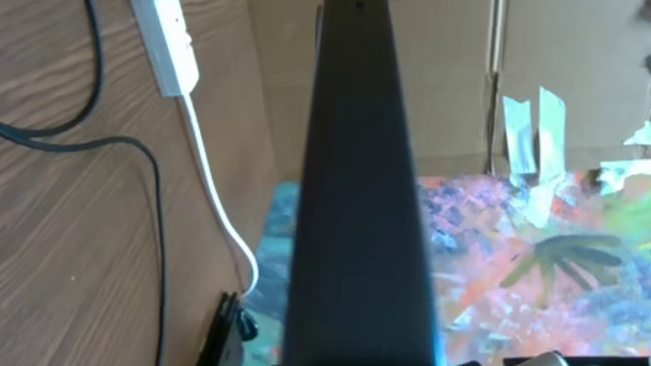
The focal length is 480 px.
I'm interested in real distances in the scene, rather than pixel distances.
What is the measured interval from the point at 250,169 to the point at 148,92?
33.2 cm

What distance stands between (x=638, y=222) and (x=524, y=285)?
0.303 metres

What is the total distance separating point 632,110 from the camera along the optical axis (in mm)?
900

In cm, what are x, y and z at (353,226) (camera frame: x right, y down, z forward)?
(0.4, 0.6, 6.3)

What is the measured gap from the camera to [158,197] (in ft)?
1.610

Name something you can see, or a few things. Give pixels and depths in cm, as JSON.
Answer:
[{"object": "phone", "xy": [364, 210], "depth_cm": 6.5}]

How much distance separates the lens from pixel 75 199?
367mm

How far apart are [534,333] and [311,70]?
0.941 m

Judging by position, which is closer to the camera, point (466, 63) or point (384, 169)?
point (384, 169)

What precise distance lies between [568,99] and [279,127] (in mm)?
573

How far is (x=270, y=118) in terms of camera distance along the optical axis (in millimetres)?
954

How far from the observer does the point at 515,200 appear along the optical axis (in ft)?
3.400

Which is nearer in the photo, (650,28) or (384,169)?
(384,169)

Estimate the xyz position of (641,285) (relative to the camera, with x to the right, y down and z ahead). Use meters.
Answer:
(0.803, 0.259, 1.138)

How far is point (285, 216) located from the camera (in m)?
1.083

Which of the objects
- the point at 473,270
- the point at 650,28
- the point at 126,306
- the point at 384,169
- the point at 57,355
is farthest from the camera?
the point at 473,270

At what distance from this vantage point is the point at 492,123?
937 millimetres

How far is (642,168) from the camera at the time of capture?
3.170 feet
